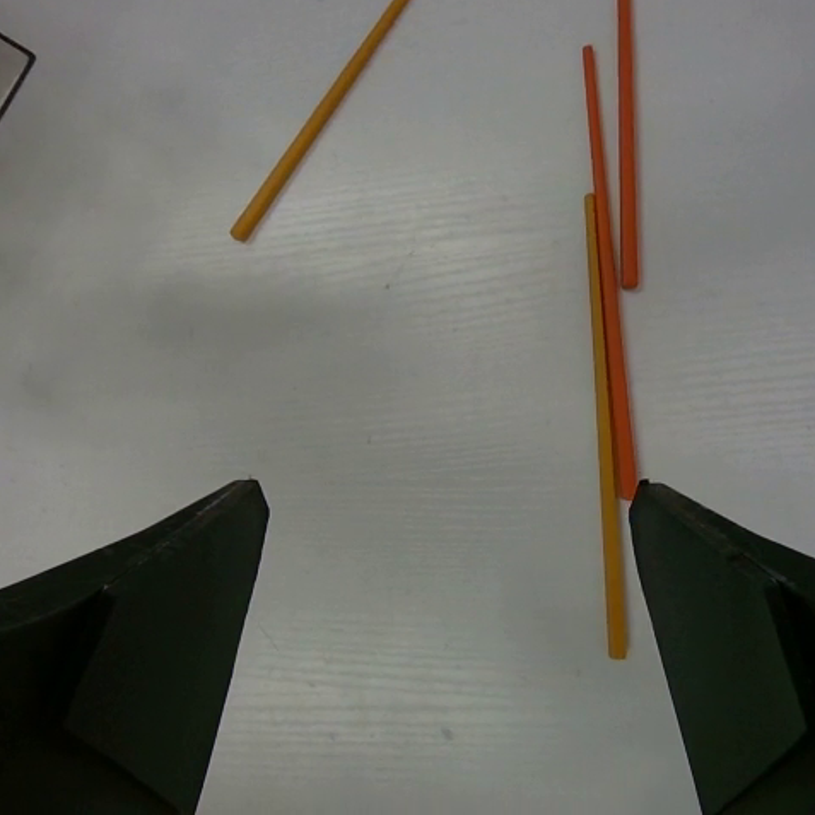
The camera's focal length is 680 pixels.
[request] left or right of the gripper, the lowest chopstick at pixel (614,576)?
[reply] Right.
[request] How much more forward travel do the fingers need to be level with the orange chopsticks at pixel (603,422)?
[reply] 8.9 centimetres.
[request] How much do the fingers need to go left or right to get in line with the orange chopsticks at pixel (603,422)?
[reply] 6.4 centimetres to the right.
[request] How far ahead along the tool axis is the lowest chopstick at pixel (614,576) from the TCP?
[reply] 4.2 centimetres.
